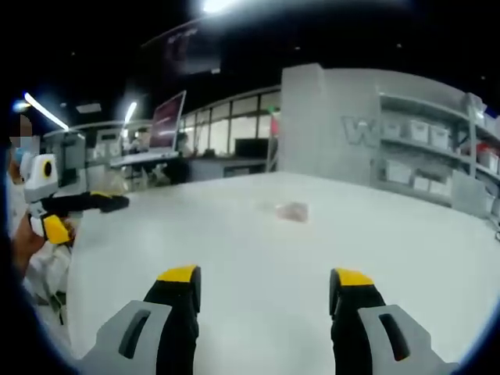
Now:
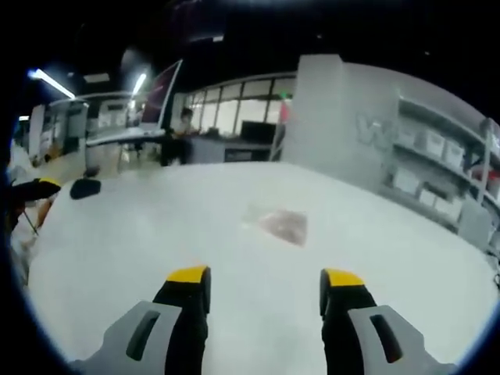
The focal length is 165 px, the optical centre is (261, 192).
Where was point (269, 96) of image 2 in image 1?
[258, 112]
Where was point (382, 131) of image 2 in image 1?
[369, 129]
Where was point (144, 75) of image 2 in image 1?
[134, 104]
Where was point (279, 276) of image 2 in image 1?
[291, 239]
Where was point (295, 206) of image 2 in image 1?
[296, 201]
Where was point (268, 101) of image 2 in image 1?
[257, 116]
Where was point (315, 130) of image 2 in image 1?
[305, 138]
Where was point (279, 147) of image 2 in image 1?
[273, 160]
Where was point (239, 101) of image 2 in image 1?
[229, 120]
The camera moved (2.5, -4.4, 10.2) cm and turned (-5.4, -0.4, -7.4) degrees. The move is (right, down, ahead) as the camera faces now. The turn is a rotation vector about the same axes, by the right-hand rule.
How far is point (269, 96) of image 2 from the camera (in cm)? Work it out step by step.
Same point in image 1: (258, 112)
Lens distortion: too large to triangulate
Estimated depth ~ 350.7 cm
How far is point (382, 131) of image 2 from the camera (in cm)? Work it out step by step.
Same point in image 1: (369, 129)
Lens distortion: too large to triangulate
Estimated depth ~ 219.6 cm
